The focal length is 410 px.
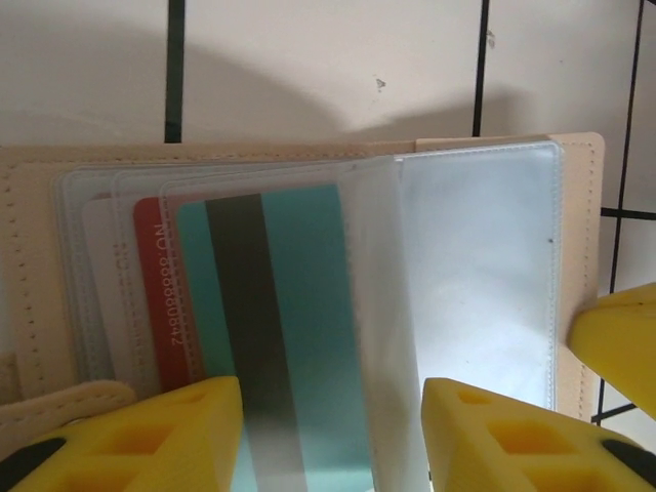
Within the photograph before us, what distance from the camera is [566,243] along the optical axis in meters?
0.12

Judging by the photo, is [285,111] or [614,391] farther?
[614,391]

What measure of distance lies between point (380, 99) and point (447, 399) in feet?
0.28

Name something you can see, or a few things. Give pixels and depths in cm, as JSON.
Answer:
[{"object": "red card", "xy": [154, 297], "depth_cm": 8.6}, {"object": "pale card", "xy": [103, 267], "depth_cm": 8.3}, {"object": "teal card", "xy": [308, 338], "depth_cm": 9.2}]

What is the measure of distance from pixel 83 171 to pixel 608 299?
0.15 m

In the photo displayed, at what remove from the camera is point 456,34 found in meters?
0.13

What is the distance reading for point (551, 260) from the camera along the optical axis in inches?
4.90

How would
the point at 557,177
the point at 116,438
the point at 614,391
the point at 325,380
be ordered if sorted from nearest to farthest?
the point at 116,438 < the point at 325,380 < the point at 557,177 < the point at 614,391

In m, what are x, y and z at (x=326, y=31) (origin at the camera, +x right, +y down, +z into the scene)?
(0.000, -0.059, 0.110)

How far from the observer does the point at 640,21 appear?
184 mm

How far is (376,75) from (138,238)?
0.08 meters

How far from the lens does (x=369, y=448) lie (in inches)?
3.88

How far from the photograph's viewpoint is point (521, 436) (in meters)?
0.07

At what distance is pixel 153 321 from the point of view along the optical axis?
0.283 feet

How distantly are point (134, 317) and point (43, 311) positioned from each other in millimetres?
17

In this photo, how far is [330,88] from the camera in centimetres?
11.2

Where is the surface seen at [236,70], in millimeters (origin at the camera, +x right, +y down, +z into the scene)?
(-22, -44, 100)
